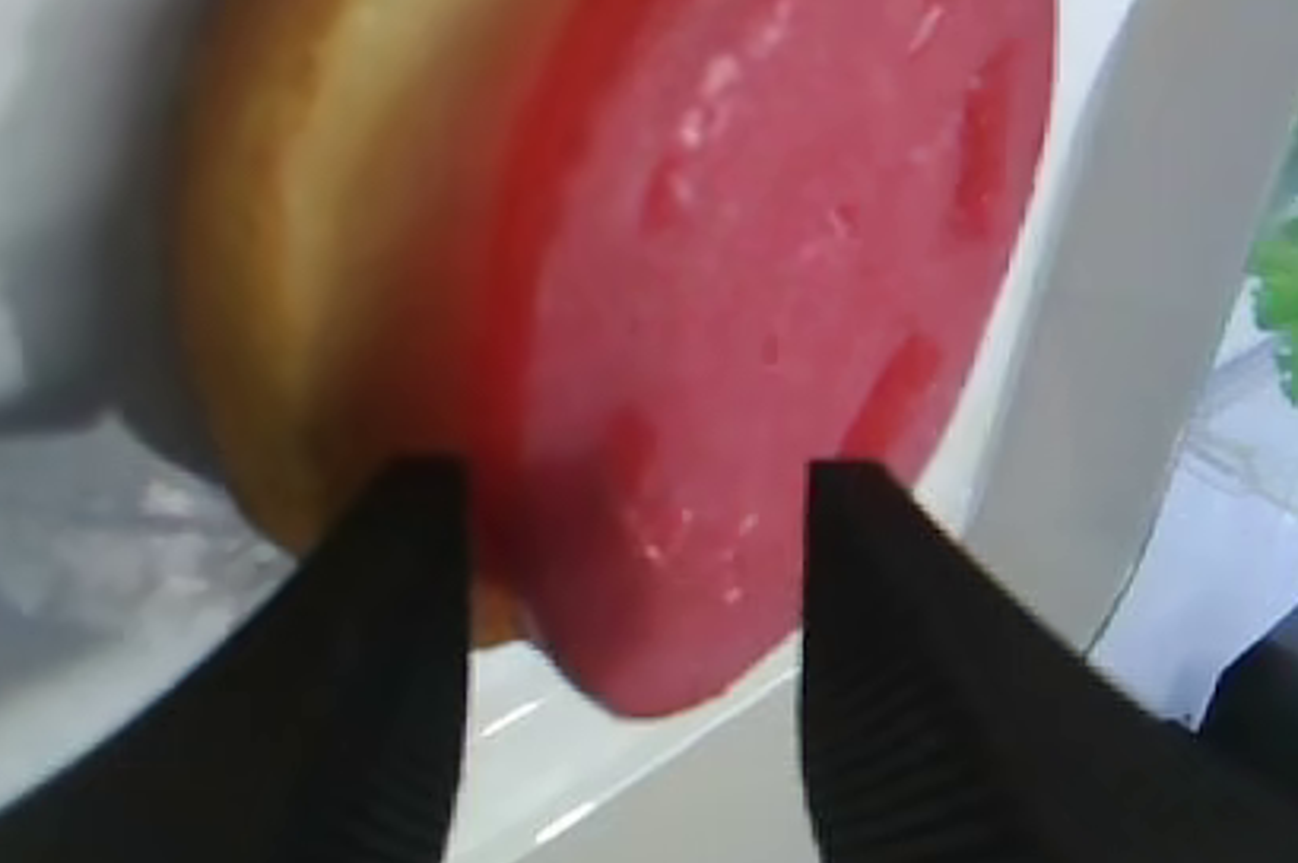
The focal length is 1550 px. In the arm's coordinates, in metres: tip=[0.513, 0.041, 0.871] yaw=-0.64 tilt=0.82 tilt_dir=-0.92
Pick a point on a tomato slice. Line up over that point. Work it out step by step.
Tomato slice: at (779, 223)
Going straight down, the gripper lands at: (599, 536)
Offset right in the image ~ 0.022 m
Offset up in the image ~ 0.019 m
Image right, in the arm's axes = (cos(yaw), sin(yaw)) = (cos(-0.64), sin(-0.64)) = (0.802, -0.597)
Image up, in the arm's axes = (-sin(yaw), cos(yaw)) = (0.597, 0.802)
Move = offset right * image right + offset up * image up = 0.022 * (0.802, -0.597) + 0.019 * (0.597, 0.802) = (0.029, 0.002) m
Target = tip + move = (0.513, 0.041) + (0.029, 0.002) = (0.542, 0.043) m
Distance to move = sqrt(0.029**2 + 0.002**2) = 0.029 m
Lined up before moving (within 0.02 m)? 0.029 >= 0.02, so no
